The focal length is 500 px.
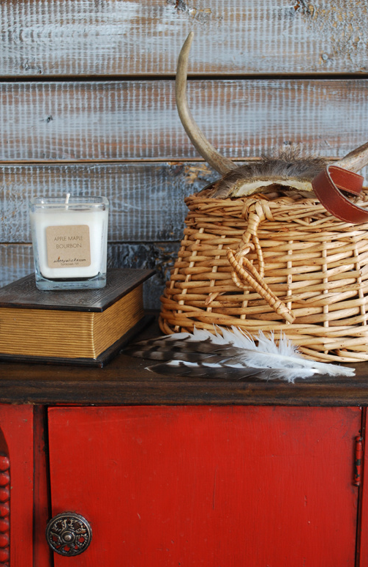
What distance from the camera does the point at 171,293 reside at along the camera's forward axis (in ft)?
2.71

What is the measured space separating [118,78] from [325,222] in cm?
66

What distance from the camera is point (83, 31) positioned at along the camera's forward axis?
3.65ft

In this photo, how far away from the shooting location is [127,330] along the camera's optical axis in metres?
0.86

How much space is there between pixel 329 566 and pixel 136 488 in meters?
0.28

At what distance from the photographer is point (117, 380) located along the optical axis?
677 millimetres

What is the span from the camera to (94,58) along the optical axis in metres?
1.12

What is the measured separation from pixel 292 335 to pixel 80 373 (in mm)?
307

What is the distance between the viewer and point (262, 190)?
30.8 inches

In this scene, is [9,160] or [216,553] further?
[9,160]

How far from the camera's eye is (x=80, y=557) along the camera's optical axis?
0.68 meters

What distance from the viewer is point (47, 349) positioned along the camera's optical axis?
73 centimetres

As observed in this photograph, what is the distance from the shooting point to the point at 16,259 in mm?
1177

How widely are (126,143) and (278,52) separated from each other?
1.28 feet

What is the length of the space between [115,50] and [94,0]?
11 cm

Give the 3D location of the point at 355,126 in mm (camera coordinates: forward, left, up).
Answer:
(1108, -382, 350)

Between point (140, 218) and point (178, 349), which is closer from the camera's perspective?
point (178, 349)

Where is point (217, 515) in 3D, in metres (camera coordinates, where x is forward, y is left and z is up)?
(0.67, -0.05, -0.31)

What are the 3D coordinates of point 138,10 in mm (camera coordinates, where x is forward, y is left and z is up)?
(1104, 99, 595)

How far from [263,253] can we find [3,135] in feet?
2.42

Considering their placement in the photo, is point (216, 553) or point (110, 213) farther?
point (110, 213)
